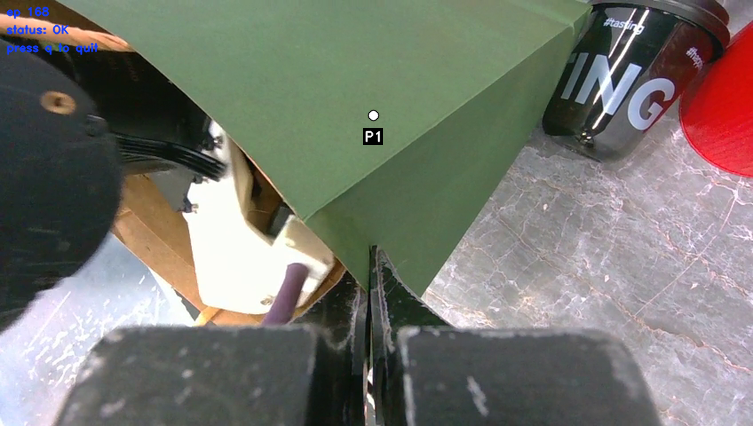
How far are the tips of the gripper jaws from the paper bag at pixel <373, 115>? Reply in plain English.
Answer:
My estimate: 5.4 cm.
